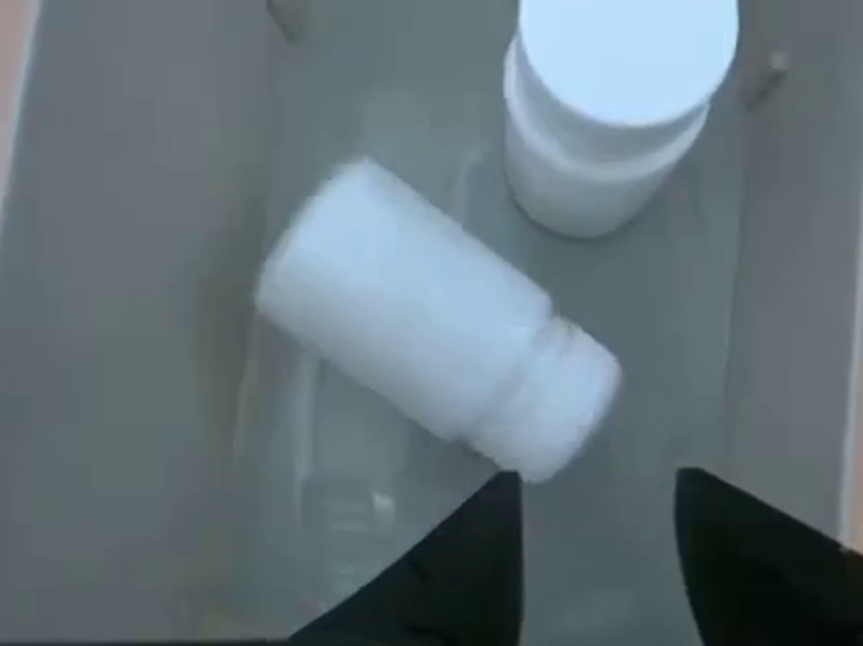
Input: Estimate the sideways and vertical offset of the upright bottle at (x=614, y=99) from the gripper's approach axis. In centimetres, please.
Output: 0.3 cm right, 6.1 cm up
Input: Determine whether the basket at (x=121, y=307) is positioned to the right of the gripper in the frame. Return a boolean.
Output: false
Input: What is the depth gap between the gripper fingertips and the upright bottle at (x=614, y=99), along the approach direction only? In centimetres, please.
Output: 1.6 cm
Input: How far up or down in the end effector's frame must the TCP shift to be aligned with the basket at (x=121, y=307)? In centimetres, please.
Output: 2.9 cm up
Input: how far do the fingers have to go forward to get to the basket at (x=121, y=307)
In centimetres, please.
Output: 0.9 cm
